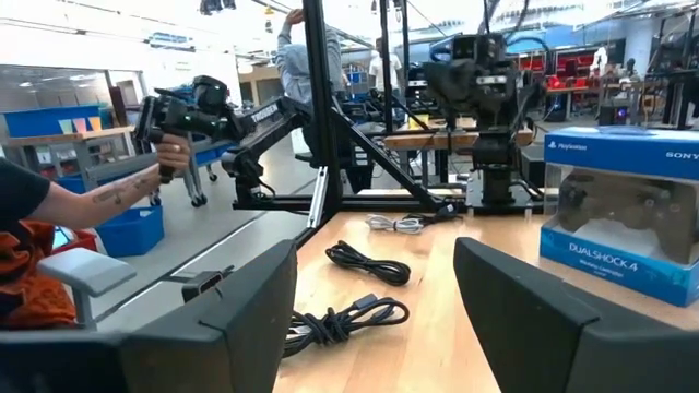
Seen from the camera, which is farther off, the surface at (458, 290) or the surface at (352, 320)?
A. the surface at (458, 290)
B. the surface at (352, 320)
A
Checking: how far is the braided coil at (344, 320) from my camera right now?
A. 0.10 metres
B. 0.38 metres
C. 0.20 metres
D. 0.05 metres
B
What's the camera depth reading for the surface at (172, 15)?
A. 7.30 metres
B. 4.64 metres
B
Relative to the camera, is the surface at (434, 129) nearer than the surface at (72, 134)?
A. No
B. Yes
B
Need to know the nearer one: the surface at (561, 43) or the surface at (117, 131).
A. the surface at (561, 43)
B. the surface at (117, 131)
B
